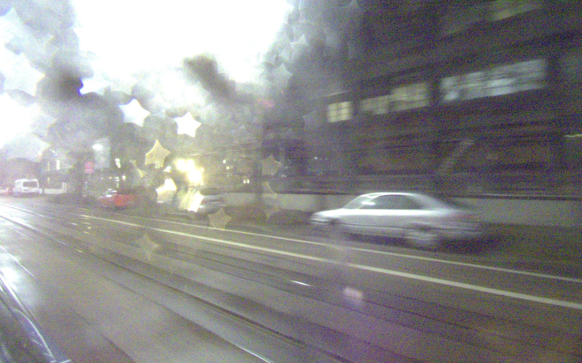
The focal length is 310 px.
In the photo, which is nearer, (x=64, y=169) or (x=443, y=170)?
(x=443, y=170)

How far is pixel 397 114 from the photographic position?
67.4 feet

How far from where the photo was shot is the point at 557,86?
6.97m

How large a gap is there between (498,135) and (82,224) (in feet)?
67.3

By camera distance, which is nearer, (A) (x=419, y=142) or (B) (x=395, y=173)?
(A) (x=419, y=142)

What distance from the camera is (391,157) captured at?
2253 cm

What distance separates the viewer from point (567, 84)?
6799 millimetres

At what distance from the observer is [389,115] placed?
2088 cm

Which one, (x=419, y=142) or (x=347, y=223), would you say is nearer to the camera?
(x=347, y=223)

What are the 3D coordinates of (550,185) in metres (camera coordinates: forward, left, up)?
(16.71, -13.75, -0.19)

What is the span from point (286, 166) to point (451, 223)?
17.9m

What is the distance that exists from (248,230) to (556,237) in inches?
339

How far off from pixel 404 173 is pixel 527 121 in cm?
734

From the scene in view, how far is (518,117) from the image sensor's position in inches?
693

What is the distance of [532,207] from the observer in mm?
9991

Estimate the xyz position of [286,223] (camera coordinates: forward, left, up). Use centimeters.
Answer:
(1179, 18, -155)

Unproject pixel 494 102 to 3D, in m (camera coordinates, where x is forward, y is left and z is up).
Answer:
(17.80, -11.49, 4.34)

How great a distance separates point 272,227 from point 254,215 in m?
0.98

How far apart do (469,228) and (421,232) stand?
1042 mm

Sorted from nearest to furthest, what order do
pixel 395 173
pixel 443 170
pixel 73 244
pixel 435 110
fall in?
pixel 73 244 → pixel 443 170 → pixel 435 110 → pixel 395 173

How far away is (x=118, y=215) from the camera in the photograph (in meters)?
17.2

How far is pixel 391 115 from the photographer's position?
2080 cm

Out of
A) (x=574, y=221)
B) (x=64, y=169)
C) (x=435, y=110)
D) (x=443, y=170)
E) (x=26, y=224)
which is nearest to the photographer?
(x=574, y=221)
